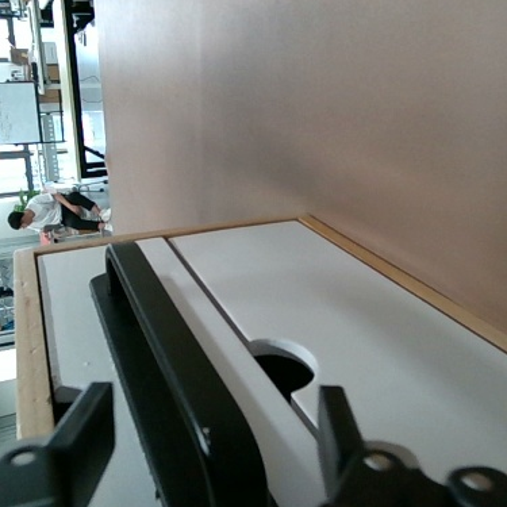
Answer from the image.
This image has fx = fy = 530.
I need to point straight at the bar near [175, 365]. How much left/right, how much up/down in centimeters?
Left 1 cm, up 2 cm
Give the depth of the bar near [175, 365] relative to the camera.
A: 15 cm
B: 7 cm
C: 31 cm
A
